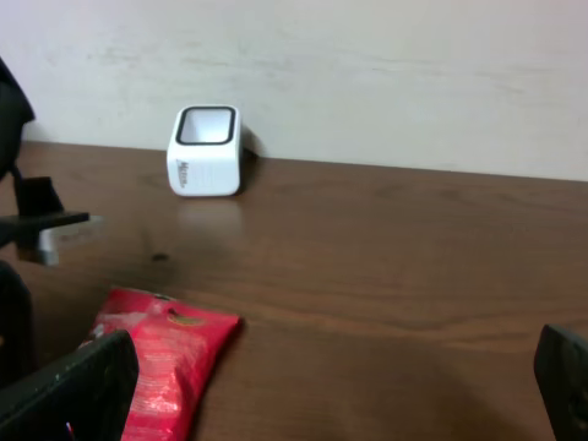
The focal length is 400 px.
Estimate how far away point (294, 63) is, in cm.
54.6
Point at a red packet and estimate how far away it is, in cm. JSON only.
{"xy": [179, 332], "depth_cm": 27.1}
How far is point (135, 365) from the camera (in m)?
0.10
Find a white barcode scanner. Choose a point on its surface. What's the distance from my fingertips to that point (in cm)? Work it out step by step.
Where the fingertips would meet: pixel (328, 364), depth ≈ 9.5 cm
White barcode scanner: pixel (203, 151), depth ≈ 47.8 cm
Ahead = object depth - fingertip depth = 47.8 - 9.5 = 38.3 cm
Right of the fingertips ≈ -15.1 cm
Down from the fingertips ≈ -11.6 cm
Distance = √(ahead² + right² + down²) = √(38.3² + (-15.1)² + (-11.6)²) = 42.8 cm
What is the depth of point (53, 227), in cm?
24.3
